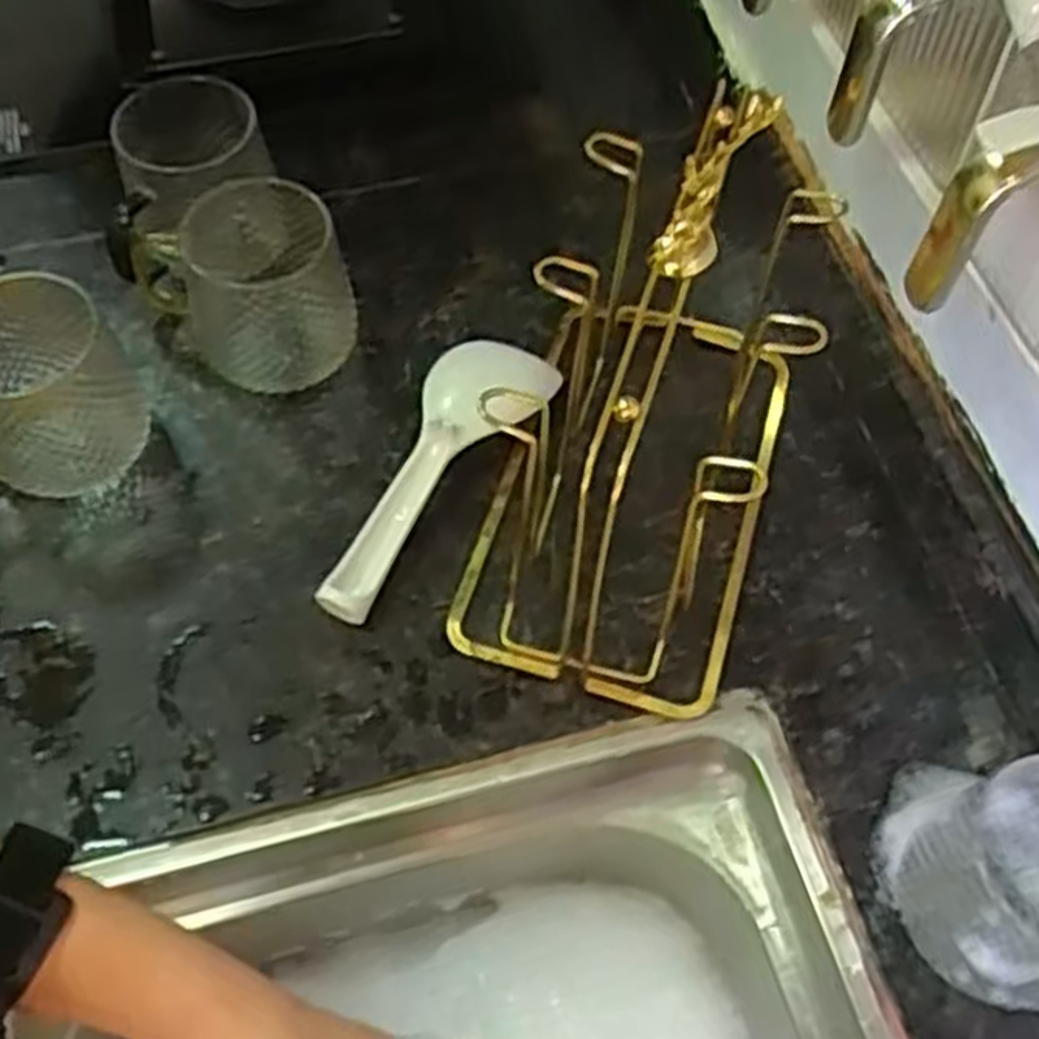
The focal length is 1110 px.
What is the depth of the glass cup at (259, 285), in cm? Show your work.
Edge pixels: (140, 283), (352, 283)
Physical size across the view ~ 11.3 cm
Size in pixels = 352 - 140 = 212 px
Distance = focal length * physical size / size in pixels = 1110 * 11.3 / 212 = 59.2 cm
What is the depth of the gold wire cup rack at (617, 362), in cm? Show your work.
Edge pixels: (741, 85), (553, 682)
Physical size across the view ~ 28.0 cm
Size in pixels = sqrt((741 - 553)**2 + (682 - 85)**2) = 626 px
Distance = focal length * physical size / size in pixels = 1110 * 28.0 / 626 = 49.6 cm
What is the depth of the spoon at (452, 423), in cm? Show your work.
Edge pixels: (524, 350), (314, 599)
Physical size across the view ~ 16.7 cm
Size in pixels = sqrt((524 - 314)**2 + (599 - 350)**2) = 326 px
Distance = focal length * physical size / size in pixels = 1110 * 16.7 / 326 = 56.9 cm
